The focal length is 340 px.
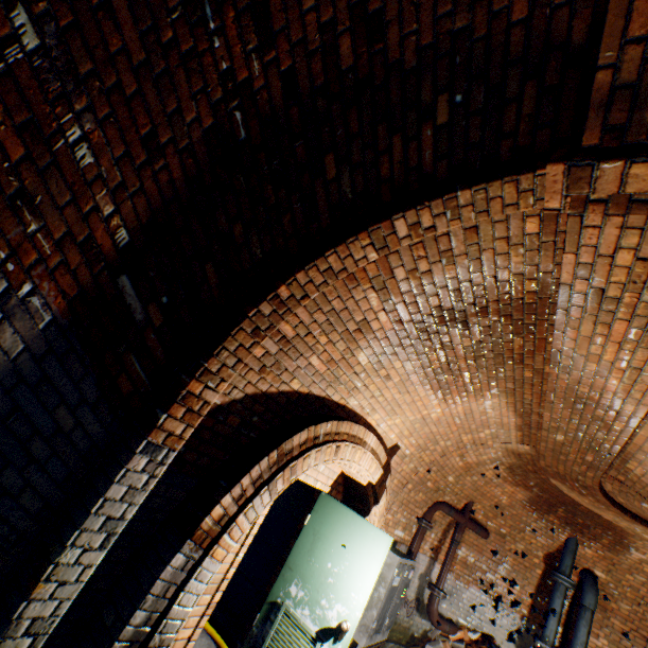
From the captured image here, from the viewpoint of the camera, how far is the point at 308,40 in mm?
1900

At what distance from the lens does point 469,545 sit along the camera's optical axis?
786 cm

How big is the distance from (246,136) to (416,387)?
10.7 feet

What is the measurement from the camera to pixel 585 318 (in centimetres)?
259

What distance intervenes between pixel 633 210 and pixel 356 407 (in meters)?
2.94

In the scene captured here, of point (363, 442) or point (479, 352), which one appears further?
point (363, 442)

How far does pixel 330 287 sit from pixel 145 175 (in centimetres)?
141

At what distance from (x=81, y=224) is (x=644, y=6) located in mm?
2780

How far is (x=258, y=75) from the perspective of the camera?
1.93 m

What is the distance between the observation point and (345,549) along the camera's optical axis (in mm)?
4087

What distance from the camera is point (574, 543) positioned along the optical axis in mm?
7441

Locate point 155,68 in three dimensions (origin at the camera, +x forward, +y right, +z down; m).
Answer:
(1.74, -0.87, -1.31)

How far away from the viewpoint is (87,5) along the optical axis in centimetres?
153

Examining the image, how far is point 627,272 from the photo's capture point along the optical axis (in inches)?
82.6

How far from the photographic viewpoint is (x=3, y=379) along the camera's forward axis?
166 cm

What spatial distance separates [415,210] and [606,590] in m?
9.97

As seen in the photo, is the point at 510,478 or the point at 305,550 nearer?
the point at 305,550

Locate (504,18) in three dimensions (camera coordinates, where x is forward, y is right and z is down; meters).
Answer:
(1.76, 0.94, -1.58)

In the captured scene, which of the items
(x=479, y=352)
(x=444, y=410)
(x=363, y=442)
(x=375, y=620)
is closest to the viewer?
(x=479, y=352)

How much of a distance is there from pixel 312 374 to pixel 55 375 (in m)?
1.94

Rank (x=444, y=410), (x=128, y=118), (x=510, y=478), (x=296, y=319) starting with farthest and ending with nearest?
(x=510, y=478) → (x=444, y=410) → (x=296, y=319) → (x=128, y=118)

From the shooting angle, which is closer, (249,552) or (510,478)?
(249,552)

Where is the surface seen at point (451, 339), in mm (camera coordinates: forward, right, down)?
(3478, 1306, 167)
